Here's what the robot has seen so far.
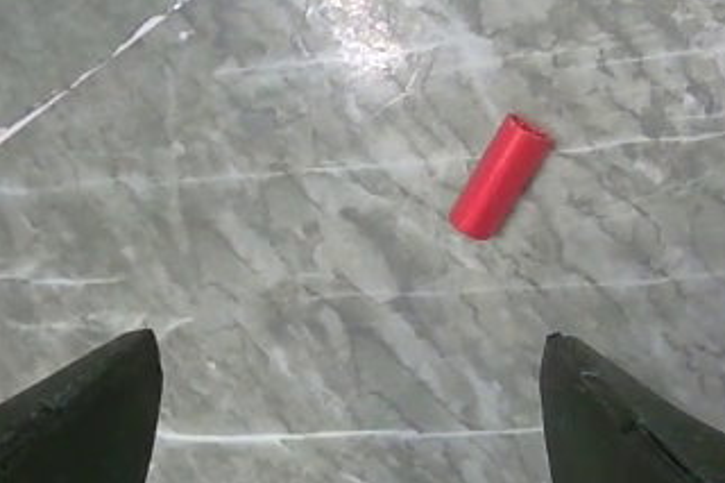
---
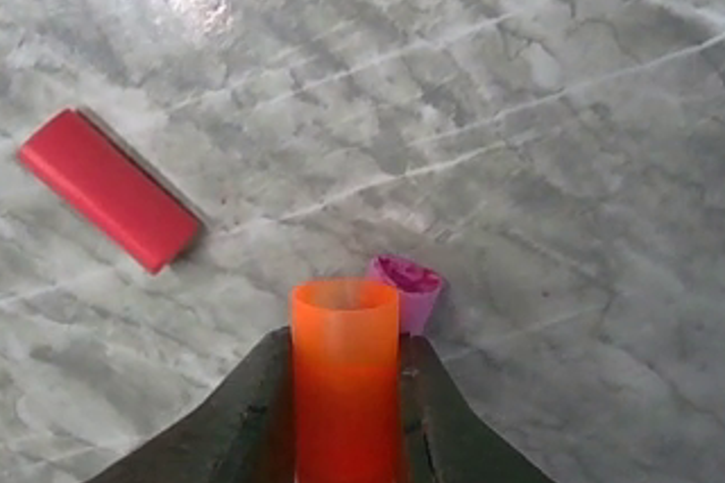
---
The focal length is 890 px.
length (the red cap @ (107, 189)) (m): 0.031
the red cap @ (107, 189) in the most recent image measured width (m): 0.012
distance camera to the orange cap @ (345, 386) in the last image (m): 0.133
